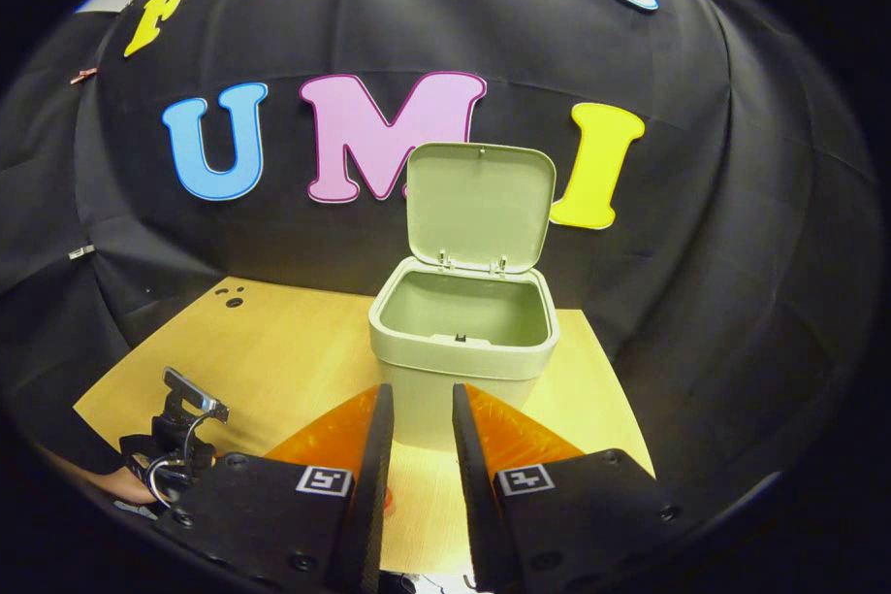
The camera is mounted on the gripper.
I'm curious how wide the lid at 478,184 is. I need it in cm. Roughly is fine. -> 19
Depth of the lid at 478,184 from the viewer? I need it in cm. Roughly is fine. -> 38
